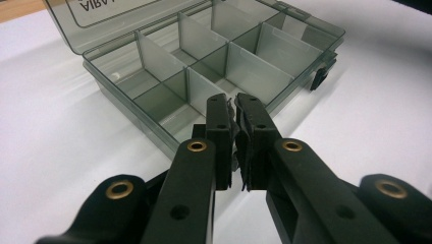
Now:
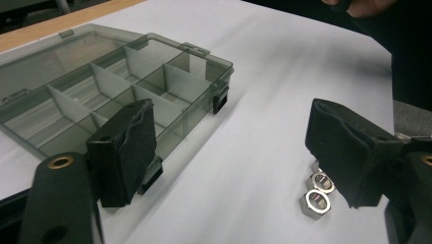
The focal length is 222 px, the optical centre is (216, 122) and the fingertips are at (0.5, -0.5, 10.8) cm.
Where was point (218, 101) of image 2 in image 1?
[323, 75]
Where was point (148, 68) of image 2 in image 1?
[238, 26]
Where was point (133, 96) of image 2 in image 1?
[226, 55]
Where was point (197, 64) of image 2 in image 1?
[292, 28]
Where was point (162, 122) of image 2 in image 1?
[258, 93]
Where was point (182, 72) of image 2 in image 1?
[285, 35]
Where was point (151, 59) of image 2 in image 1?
[243, 14]
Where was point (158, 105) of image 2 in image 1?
[258, 70]
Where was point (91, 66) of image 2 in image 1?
[180, 14]
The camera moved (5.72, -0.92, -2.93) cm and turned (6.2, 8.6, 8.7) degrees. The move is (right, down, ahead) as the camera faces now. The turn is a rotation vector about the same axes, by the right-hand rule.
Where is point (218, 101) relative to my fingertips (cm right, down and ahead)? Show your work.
Same point in image 1: (323, 75)
Lens distortion: small
With the camera's turn undone = (323, 75) rotated by (-6.2, -8.6, -8.7) degrees = (277, 89)
Disparity in x = 277 - 218 = 59 px
Pixels from centre = 277 - 216 = 61 px
Depth = (focal length * move right - pixels from centre * move ahead) / disparity = (222 * 5.72 - 61 * (-2.93)) / 59 = (1269.84 - (-178.73)) / 59 = 1448.57 / 59 = 24.6 cm
Right of the camera = (x - centre x) * depth / focal length = (218 - 216) * 24.6 / 222 = 0.2 cm
Down from the camera = (y - centre y) * depth / focal length = (101 - 122) * 24.6 / 222 = -2.3 cm
Offset = (right, down, depth) - fingertips = (0.2, -2.3, 24.6) - (0.5, -0.5, 10.8) = (-0.3, -1.8, 13.8) cm
If I closed now, would that point be between the fingertips? no
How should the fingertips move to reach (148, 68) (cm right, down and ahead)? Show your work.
Same point in image 1: (238, 26)
Lens distortion: small
With the camera's turn undone = (238, 26) rotated by (-6.2, -8.6, -8.7) degrees = (192, 54)
Disparity in x = 192 - 148 = 44 px
Pixels from centre = 192 - 216 = -24 px
Depth = (focal length * move right - pixels from centre * move ahead) / disparity = (222 * 5.72 - (-24) * (-2.93)) / 44 = (1269.84 - 70.32) / 44 = 1199.52 / 44 = 27.3 cm
Right of the camera = (x - centre x) * depth / focal length = (148 - 216) * 27.3 / 222 = -8.4 cm
Down from the camera = (y - centre y) * depth / focal length = (68 - 122) * 27.3 / 222 = -6.6 cm
Offset = (right, down, depth) - fingertips = (-8.4, -6.6, 27.3) - (0.5, -0.5, 10.8) = (-8.9, -6.1, 16.5) cm
If I closed now, would that point be between the fingertips? no
